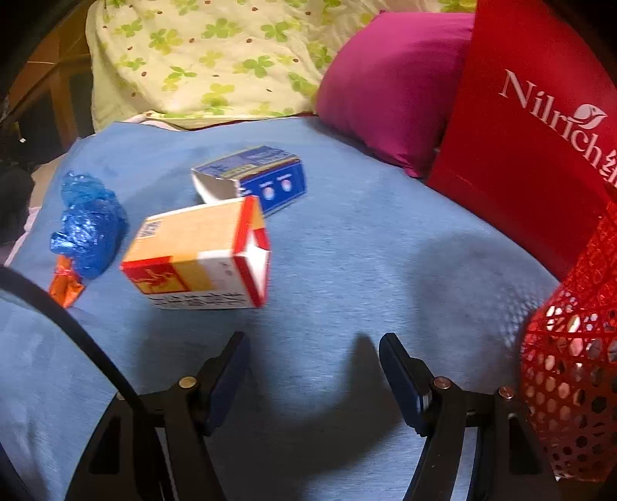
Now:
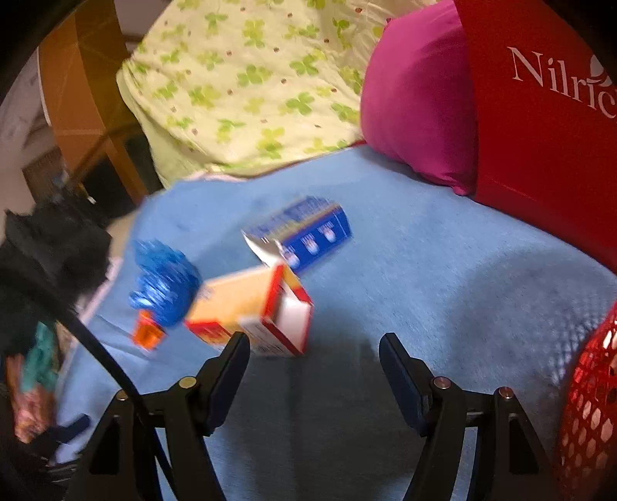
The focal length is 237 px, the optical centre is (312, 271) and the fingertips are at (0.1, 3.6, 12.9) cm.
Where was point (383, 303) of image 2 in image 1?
[345, 258]
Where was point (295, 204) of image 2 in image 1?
[250, 151]
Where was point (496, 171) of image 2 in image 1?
[454, 163]
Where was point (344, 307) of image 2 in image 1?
[303, 258]
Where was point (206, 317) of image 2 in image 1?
[153, 255]
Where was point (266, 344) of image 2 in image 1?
[223, 292]
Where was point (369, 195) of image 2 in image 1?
[320, 159]
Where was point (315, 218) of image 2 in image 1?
[274, 165]
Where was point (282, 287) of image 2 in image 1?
[250, 224]
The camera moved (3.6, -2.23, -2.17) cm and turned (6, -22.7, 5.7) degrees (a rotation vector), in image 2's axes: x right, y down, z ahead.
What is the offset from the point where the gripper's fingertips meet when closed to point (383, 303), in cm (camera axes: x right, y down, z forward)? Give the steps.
In image 1: (345, 258)
Lens distortion: small
With the camera's turn undone = (345, 258) rotated by (-6, 22.7, -5.7) degrees = (452, 274)
Disparity in x = 452 - 383 = 69 px
Pixels from centre = 452 - 312 = 140 px
Depth = (focal length × move right - pixels from centre × move ahead) / disparity = (237 × 3.6 - 140 × (-2.17)) / 69 = (853.2 - (-303.8)) / 69 = 1157 / 69 = 16.8 cm
Right of the camera ≈ 5.2 cm
Down from the camera ≈ 2.4 cm
From the fingertips = (right, down, depth) - fingertips = (5.2, 2.4, 16.8) - (0.1, 3.6, 12.9) = (5.1, -1.2, 3.9) cm
Between the fingers? no
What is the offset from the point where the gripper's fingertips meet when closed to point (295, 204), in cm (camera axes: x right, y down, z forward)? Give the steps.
In image 1: (250, 151)
Lens distortion: too large to triangulate
Depth ≈ 26.0 cm
Right of the camera ≈ -1.9 cm
Down from the camera ≈ -7.5 cm
From the fingertips = (right, down, depth) - fingertips = (-1.9, -7.5, 26.0) - (0.1, 3.6, 12.9) = (-2.0, -11.1, 13.1) cm
Between the fingers? no
